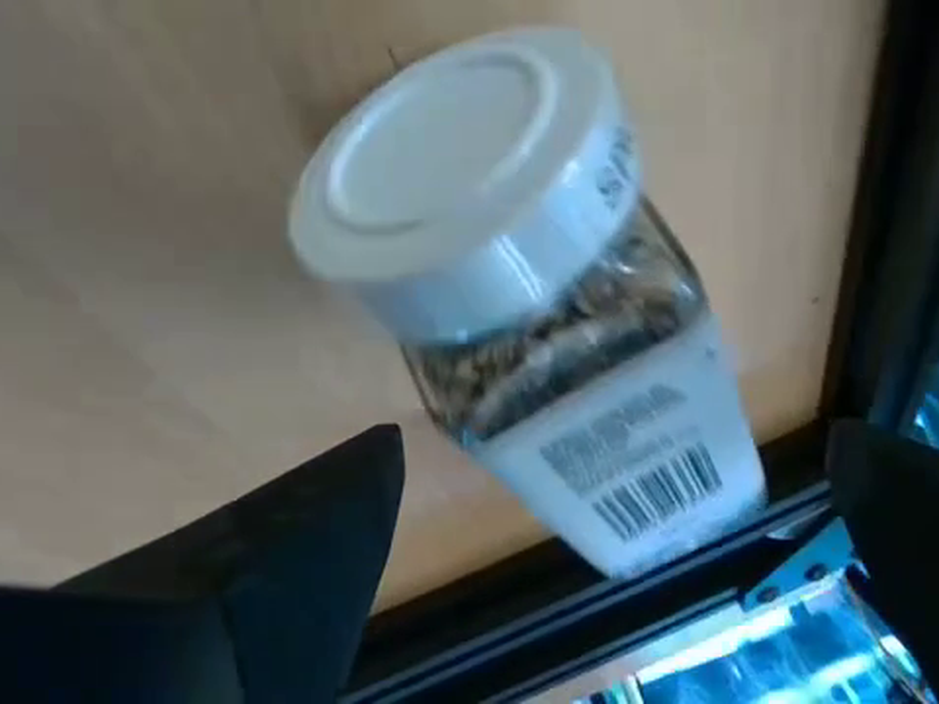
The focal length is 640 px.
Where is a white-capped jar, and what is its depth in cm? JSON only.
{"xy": [474, 218], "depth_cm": 7.2}
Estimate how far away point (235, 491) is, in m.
0.14
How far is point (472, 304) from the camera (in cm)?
7.6
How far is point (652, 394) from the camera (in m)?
0.09
